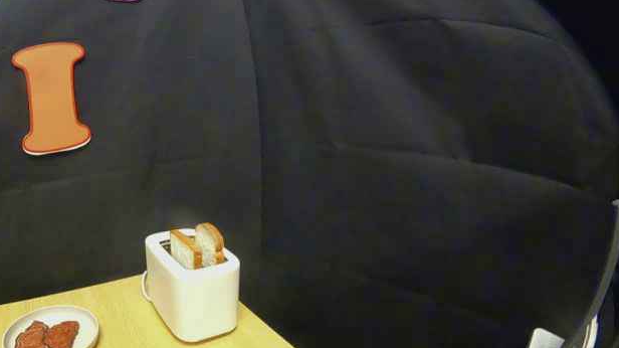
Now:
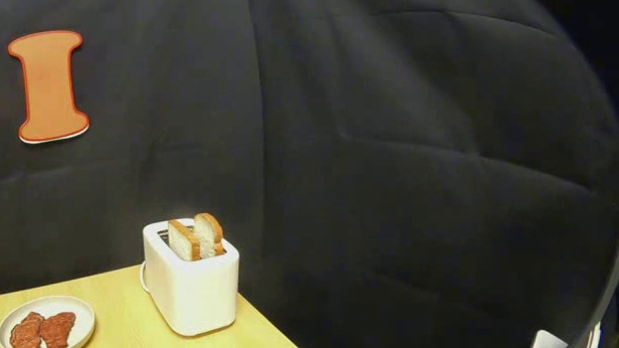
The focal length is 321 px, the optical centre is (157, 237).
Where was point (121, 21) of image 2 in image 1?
[122, 33]
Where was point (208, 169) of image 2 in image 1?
[207, 179]
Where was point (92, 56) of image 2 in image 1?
[95, 68]
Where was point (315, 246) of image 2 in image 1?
[312, 253]
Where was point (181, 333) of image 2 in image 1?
[184, 339]
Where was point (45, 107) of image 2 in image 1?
[48, 118]
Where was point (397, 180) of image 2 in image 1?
[392, 187]
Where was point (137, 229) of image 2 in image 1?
[139, 239]
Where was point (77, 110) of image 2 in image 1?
[80, 122]
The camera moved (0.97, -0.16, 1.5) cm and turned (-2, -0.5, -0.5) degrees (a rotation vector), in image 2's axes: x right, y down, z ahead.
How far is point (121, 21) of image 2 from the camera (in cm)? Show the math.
Same point in image 1: (122, 33)
Lens distortion: too large to triangulate
Estimated depth ≈ 57.5 cm
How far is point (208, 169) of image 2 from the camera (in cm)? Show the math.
Same point in image 1: (207, 179)
Lens distortion: too large to triangulate
Estimated depth ≈ 79.4 cm
